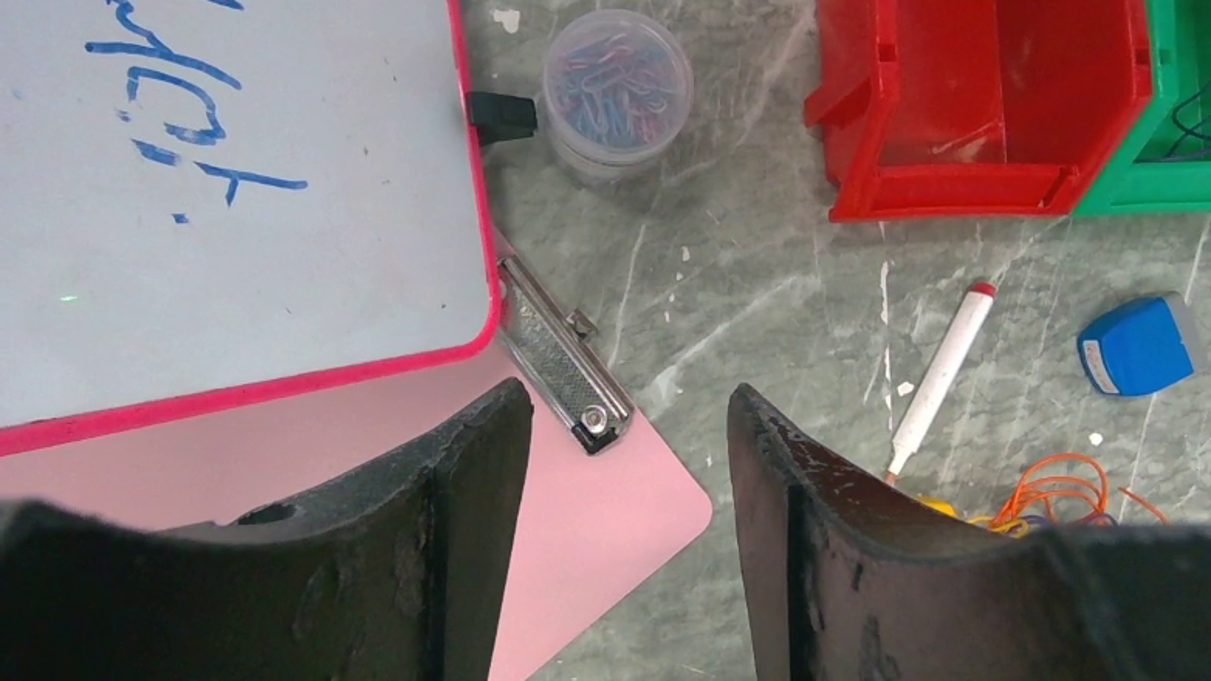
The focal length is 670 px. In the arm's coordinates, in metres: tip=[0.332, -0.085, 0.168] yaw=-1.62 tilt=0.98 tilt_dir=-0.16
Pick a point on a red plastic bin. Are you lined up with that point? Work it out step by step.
Red plastic bin: pixel (977, 101)
Where the gripper would land if lowered straight down: (584, 378)
Offset right in the picture: about 0.199 m
Offset up in the picture: about 0.145 m
Picture right, in the arm's axes = (cos(yaw), sin(yaw)) = (cos(-1.62), sin(-1.62)) = (-0.049, -0.999)
Picture up, in the arm's axes = (-sin(yaw), cos(yaw)) = (0.999, -0.049)
Move = offset right * picture right + offset up * picture up = 0.199 * (-0.049, -0.999) + 0.145 * (0.999, -0.049) = (0.135, -0.206) m
Goal = tip + move = (0.332, -0.085) + (0.135, -0.206) = (0.467, -0.291) m
Distance to move = sqrt(0.135^2 + (-0.206)^2) = 0.246 m
Lined up (within 0.02 m)? 0.246 >= 0.02, so no
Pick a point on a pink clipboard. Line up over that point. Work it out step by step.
Pink clipboard: pixel (614, 506)
Where the gripper would land if lowered straight down: (584, 378)
Offset right in the picture: about 0.015 m
Offset up in the picture: about -0.058 m
Picture right, in the arm's axes = (cos(yaw), sin(yaw)) = (cos(-1.62), sin(-1.62)) = (-0.049, -0.999)
Picture up, in the arm's axes = (-sin(yaw), cos(yaw)) = (0.999, -0.049)
Move = offset right * picture right + offset up * picture up = 0.015 * (-0.049, -0.999) + (-0.058) * (0.999, -0.049) = (-0.059, -0.012) m
Goal = tip + move = (0.332, -0.085) + (-0.059, -0.012) = (0.273, -0.097) m
Distance to move = sqrt((-0.059)^2 + (-0.012)^2) = 0.060 m
Lined up before the move (within 0.02 m)? 0.060 >= 0.02, so no
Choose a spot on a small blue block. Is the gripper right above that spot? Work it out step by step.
Small blue block: pixel (1137, 347)
Where the gripper would land if lowered straight down: (584, 378)
Offset right in the picture: about 0.274 m
Offset up in the picture: about 0.019 m
Picture right, in the arm's axes = (cos(yaw), sin(yaw)) = (cos(-1.62), sin(-1.62)) = (-0.049, -0.999)
Picture up, in the arm's axes = (-sin(yaw), cos(yaw)) = (0.999, -0.049)
Move = offset right * picture right + offset up * picture up = 0.274 * (-0.049, -0.999) + 0.019 * (0.999, -0.049) = (0.006, -0.275) m
Goal = tip + move = (0.332, -0.085) + (0.006, -0.275) = (0.338, -0.360) m
Distance to move = sqrt(0.006^2 + (-0.275)^2) = 0.275 m
Lined up (within 0.02 m)? 0.275 >= 0.02, so no
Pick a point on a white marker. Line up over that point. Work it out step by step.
White marker: pixel (973, 310)
Where the gripper would land if lowered straight down: (584, 378)
Offset right in the picture: about 0.190 m
Offset up in the picture: about 0.035 m
Picture right, in the arm's axes = (cos(yaw), sin(yaw)) = (cos(-1.62), sin(-1.62)) = (-0.049, -0.999)
Picture up, in the arm's axes = (-sin(yaw), cos(yaw)) = (0.999, -0.049)
Move = offset right * picture right + offset up * picture up = 0.190 * (-0.049, -0.999) + 0.035 * (0.999, -0.049) = (0.026, -0.192) m
Goal = tip + move = (0.332, -0.085) + (0.026, -0.192) = (0.358, -0.277) m
Distance to move = sqrt(0.026^2 + (-0.192)^2) = 0.194 m
Lined up before the move (within 0.02 m)? 0.194 >= 0.02, so no
